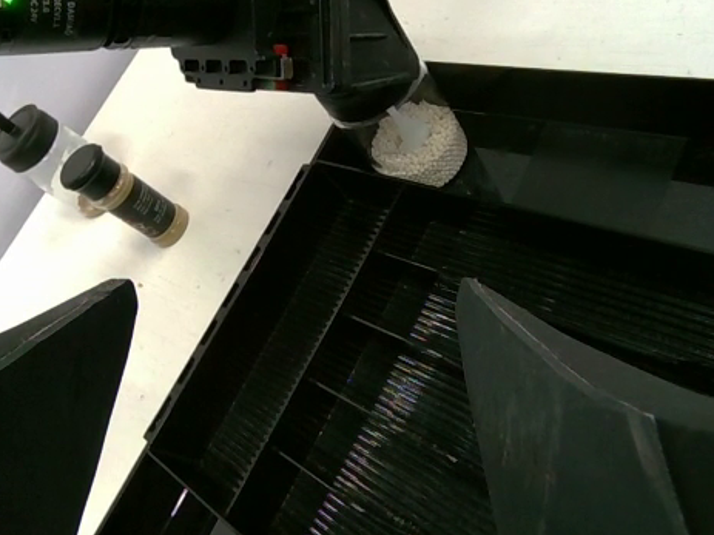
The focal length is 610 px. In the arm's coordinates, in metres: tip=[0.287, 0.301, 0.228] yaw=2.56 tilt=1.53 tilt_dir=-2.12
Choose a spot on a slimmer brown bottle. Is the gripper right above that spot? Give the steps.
Slimmer brown bottle: at (127, 199)
Spot straight below the gripper: (526, 481)
Error right in the image ~ -0.255 m
Error up in the image ~ 0.230 m
Image right, in the arm's axes = (cos(yaw), sin(yaw)) = (cos(2.56), sin(2.56)) = (-0.836, 0.549)
Image up, in the arm's axes = (-sin(yaw), cos(yaw)) = (-0.549, -0.836)
Move = error right * image right + error up * image up = -0.255 * (-0.836, 0.549) + 0.230 * (-0.549, -0.836) = (0.087, -0.332) m
New position = tip + move = (0.287, 0.301) + (0.087, -0.332) = (0.374, -0.031) m
Length of the move = sqrt(0.087**2 + (-0.332)**2) = 0.343 m
Lined up (within 0.02 m)? 0.343 >= 0.02, so no
